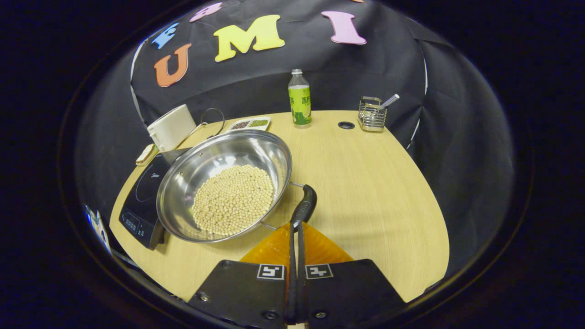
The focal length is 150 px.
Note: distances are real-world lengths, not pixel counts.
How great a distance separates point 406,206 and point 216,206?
0.359 metres

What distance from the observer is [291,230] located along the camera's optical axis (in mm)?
124

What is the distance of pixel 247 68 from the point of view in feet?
1.709

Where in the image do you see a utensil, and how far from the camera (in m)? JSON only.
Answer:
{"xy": [372, 114], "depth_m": 0.365}

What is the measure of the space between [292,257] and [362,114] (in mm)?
466

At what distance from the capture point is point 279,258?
0.081 m

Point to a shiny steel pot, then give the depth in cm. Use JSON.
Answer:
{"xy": [192, 178], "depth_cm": 28.6}

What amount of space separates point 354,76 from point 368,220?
688 millimetres

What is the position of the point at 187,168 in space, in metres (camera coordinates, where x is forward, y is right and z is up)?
(0.282, -0.251, -0.002)

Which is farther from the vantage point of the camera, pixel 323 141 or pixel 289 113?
pixel 289 113

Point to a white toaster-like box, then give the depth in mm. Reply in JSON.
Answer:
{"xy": [171, 128], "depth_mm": 430}

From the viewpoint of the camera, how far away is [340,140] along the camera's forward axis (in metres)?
0.383

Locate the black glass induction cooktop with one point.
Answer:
(137, 201)

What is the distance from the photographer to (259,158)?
0.320m

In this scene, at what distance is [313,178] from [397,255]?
227 mm

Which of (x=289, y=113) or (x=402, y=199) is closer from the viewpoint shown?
(x=402, y=199)

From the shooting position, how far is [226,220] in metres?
0.226

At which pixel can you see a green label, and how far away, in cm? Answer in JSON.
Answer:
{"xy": [300, 98], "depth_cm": 37.7}

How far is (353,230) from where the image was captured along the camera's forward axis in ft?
0.636

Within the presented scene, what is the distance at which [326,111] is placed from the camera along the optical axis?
562 mm

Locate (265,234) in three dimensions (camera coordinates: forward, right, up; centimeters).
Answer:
(20.6, -4.5, -11.7)

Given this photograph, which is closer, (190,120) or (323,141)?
(323,141)

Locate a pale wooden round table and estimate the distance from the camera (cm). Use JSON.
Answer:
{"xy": [365, 192], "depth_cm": 24.5}
